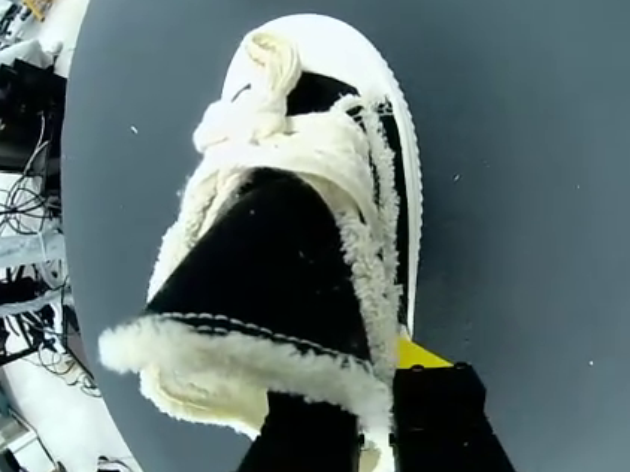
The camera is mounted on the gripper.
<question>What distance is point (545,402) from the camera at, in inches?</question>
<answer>6.0 inches.</answer>
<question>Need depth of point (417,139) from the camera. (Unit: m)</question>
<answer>0.160 meters.</answer>
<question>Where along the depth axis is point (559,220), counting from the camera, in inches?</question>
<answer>5.7 inches.</answer>
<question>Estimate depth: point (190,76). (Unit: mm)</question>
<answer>187 millimeters.</answer>
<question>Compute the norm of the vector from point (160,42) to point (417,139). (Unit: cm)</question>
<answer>21.1 centimeters.</answer>
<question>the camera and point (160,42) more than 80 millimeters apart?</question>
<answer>Yes.</answer>
